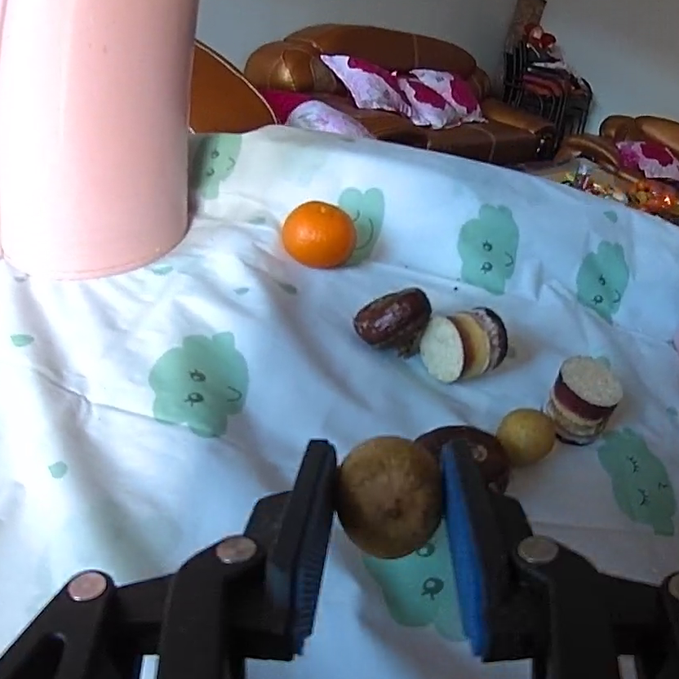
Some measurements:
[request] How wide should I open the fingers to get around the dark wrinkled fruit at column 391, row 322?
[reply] Looks like 3.1 centimeters.
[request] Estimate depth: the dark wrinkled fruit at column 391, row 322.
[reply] 23.9 centimeters or so.
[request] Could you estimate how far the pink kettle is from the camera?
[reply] Close to 22.7 centimeters.
